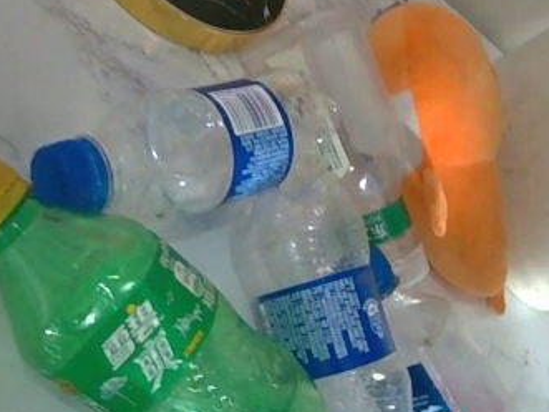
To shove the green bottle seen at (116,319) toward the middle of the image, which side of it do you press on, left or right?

Left.

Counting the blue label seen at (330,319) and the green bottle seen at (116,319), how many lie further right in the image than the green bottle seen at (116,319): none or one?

One.

